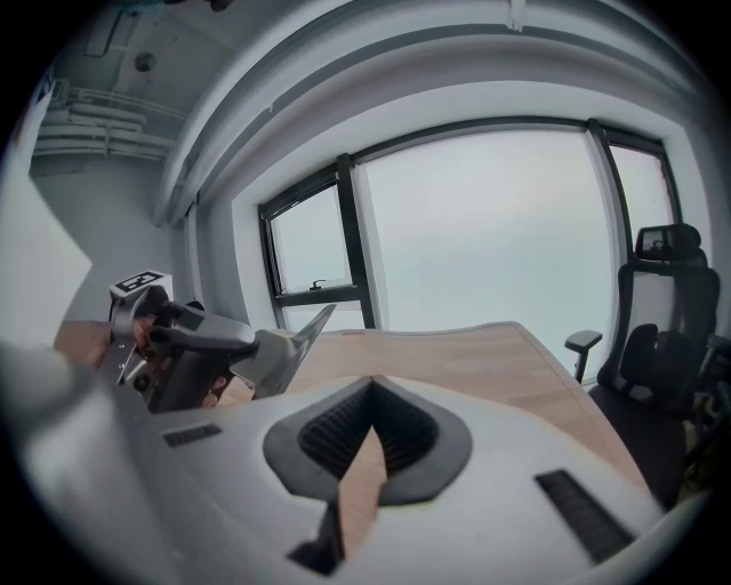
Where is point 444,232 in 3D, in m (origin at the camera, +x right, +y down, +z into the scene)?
(0.424, -0.319, 0.886)

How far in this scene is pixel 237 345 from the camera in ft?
0.434

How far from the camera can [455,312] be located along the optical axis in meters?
0.937

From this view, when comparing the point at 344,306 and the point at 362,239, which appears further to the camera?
the point at 344,306

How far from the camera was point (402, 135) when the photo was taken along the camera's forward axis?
31.83 inches

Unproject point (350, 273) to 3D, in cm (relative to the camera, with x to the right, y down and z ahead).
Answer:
(-12.5, -11.1, 116.3)

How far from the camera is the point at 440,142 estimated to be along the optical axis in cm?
78.3

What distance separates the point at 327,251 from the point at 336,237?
0.129 m

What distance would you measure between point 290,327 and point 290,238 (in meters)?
0.785

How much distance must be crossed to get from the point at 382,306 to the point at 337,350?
542mm

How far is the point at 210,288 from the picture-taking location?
1466 mm

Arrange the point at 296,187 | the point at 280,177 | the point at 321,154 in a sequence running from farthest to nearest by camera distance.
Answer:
the point at 296,187 > the point at 280,177 > the point at 321,154

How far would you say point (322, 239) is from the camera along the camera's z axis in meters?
1.200

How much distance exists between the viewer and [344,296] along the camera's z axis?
112.2cm

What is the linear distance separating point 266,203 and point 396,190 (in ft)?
3.738

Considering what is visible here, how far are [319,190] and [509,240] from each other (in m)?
1.227

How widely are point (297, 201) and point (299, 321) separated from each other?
38.38 inches

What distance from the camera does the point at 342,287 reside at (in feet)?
3.684

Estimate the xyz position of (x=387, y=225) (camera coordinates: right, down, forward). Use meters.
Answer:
(0.118, -0.392, 1.012)

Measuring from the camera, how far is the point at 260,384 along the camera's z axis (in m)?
0.123

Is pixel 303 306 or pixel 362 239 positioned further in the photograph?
pixel 303 306

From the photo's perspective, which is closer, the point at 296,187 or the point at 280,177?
the point at 280,177

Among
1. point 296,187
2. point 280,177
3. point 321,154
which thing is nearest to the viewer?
point 321,154
